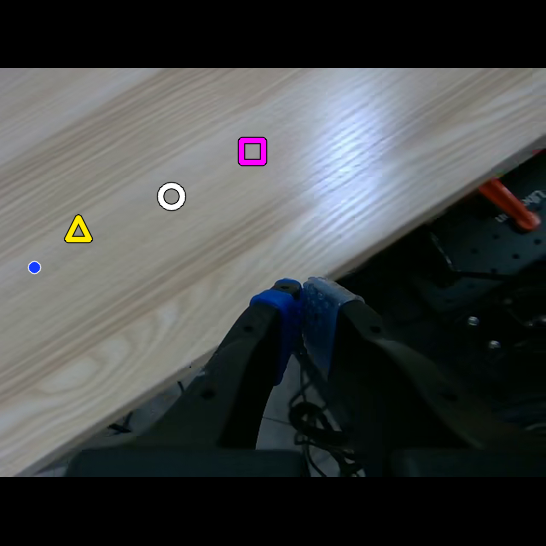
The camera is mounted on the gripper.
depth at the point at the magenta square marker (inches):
8.2
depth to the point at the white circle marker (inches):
8.1
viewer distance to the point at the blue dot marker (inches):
8.2
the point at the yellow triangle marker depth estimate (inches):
8.3
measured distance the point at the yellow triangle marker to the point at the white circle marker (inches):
2.5
